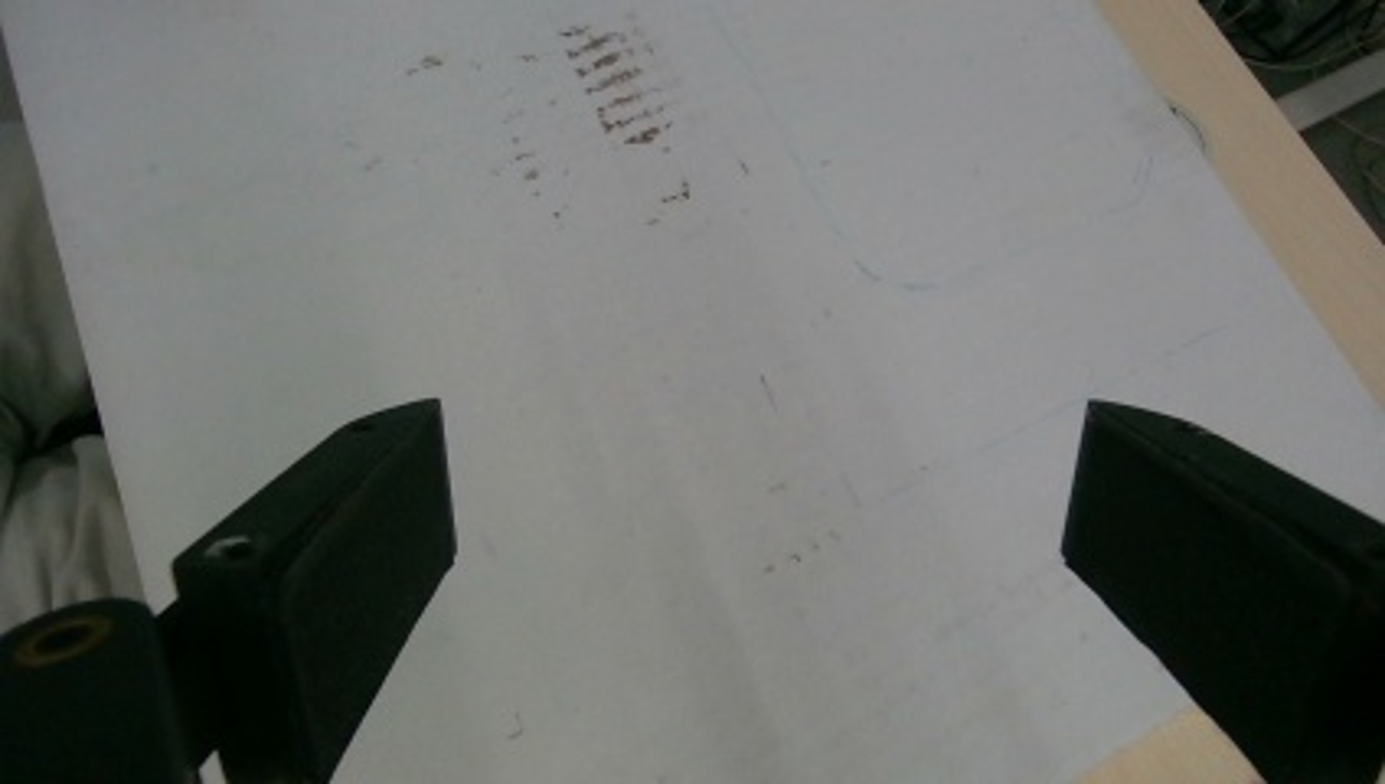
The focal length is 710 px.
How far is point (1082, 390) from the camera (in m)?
0.311
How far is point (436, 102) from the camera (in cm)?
31.7
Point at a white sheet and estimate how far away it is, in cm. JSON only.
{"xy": [687, 328], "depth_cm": 29.8}
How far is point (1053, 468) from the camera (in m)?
0.298
